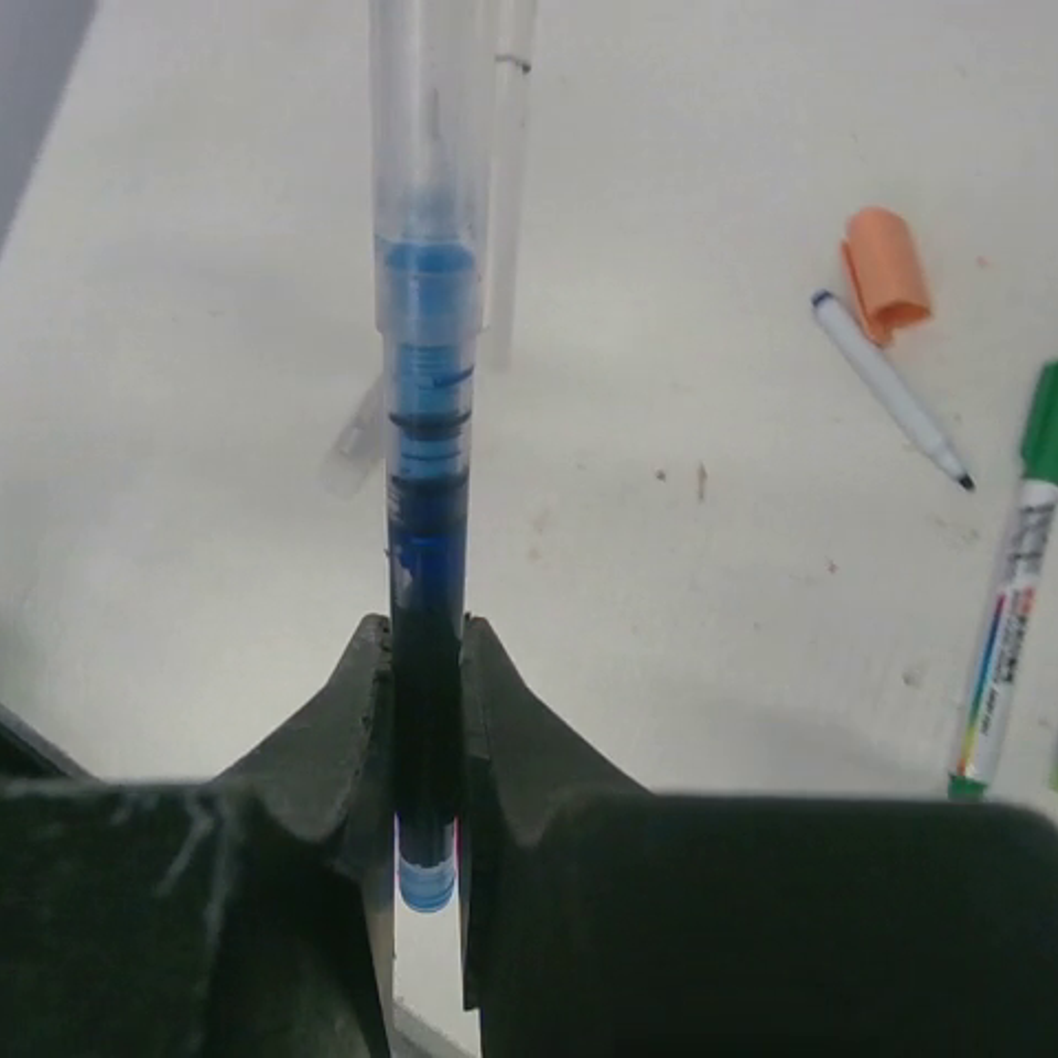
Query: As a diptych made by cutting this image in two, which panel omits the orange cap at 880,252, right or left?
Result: left
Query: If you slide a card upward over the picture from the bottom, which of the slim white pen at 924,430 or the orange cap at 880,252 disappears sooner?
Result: the slim white pen
